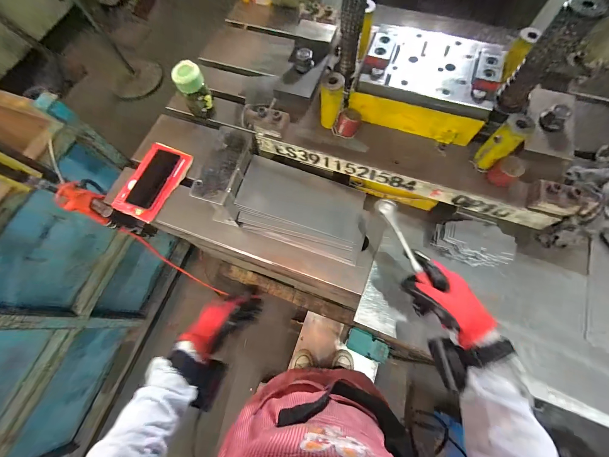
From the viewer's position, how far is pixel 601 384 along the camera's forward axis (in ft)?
1.56

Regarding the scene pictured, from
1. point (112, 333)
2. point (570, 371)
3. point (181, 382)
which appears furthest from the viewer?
point (112, 333)

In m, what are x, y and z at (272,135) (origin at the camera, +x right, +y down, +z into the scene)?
(-0.062, -0.181, 0.507)

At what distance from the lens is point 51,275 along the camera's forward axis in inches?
34.96

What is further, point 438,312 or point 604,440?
point 604,440

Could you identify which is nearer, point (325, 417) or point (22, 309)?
point (325, 417)

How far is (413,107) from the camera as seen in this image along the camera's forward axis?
468 mm

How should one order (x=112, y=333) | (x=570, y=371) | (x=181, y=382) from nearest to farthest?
1. (x=181, y=382)
2. (x=570, y=371)
3. (x=112, y=333)

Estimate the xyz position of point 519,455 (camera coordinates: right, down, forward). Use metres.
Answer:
(0.236, 0.249, 0.287)

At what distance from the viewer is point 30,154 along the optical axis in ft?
2.24

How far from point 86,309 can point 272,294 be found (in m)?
0.73

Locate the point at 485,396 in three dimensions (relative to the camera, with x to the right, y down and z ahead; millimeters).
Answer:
(226, 209, 326)

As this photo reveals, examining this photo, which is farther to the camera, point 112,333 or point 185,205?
point 112,333

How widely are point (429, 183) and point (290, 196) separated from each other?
290 millimetres

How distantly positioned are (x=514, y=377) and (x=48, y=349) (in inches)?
52.15

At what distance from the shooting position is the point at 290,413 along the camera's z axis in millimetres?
376

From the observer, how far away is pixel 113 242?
3.464 ft

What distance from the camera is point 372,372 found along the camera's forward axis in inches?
48.67

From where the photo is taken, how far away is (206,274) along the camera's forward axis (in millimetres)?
1602

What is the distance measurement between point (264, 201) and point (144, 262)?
1.04 meters

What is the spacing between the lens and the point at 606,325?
50.4cm

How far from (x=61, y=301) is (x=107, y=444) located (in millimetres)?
889

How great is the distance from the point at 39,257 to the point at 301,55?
99.2 centimetres
